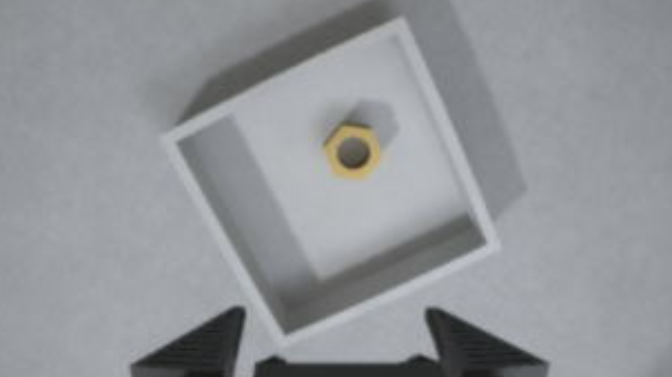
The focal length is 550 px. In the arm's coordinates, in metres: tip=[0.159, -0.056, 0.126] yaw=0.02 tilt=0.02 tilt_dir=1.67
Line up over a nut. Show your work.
Nut: pixel (364, 162)
Spot straight below the gripper: (323, 184)
Error right in the image ~ 0.024 m
Error up in the image ~ 0.017 m
Image right, in the arm's axes = (cos(yaw), sin(yaw)) = (cos(0.02), sin(0.02)) = (1.000, 0.020)
Image up, in the arm's axes = (-sin(yaw), cos(yaw)) = (-0.020, 1.000)
Move = error right * image right + error up * image up = 0.024 * (1.000, 0.020) + 0.017 * (-0.020, 1.000) = (0.024, 0.017) m
New position = tip + move = (0.159, -0.056) + (0.024, 0.017) = (0.183, -0.039) m
Length of the move = sqrt(0.024**2 + 0.017**2) = 0.029 m
Lined up already (within 0.02 m)? 0.029 >= 0.02, so no
